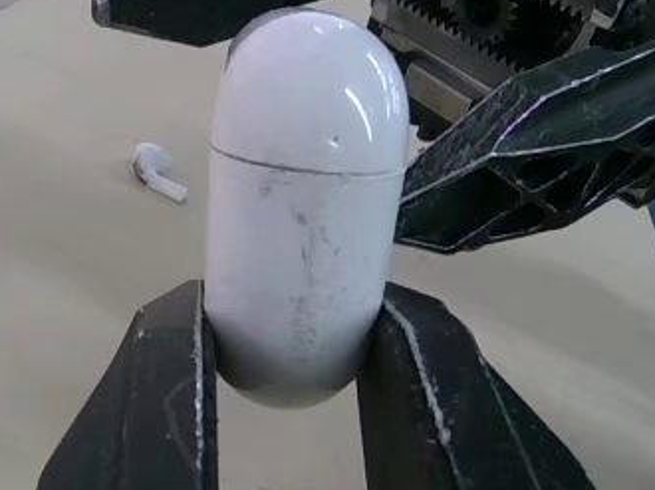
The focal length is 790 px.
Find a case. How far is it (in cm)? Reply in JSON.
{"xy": [304, 207], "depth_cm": 8.0}
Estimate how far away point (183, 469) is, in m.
0.065
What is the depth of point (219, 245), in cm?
8.6
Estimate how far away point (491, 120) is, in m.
0.110
